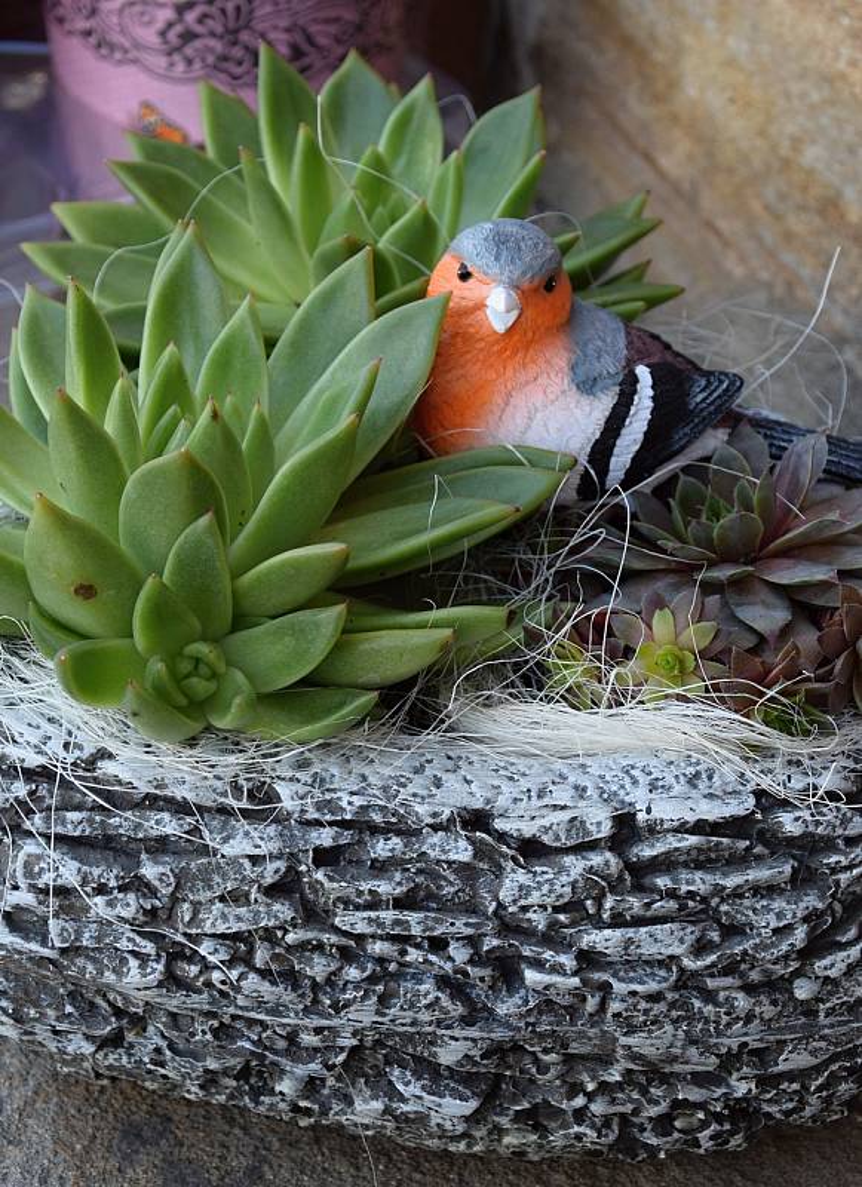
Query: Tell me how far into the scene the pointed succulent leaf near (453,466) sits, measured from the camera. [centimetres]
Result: 43.9
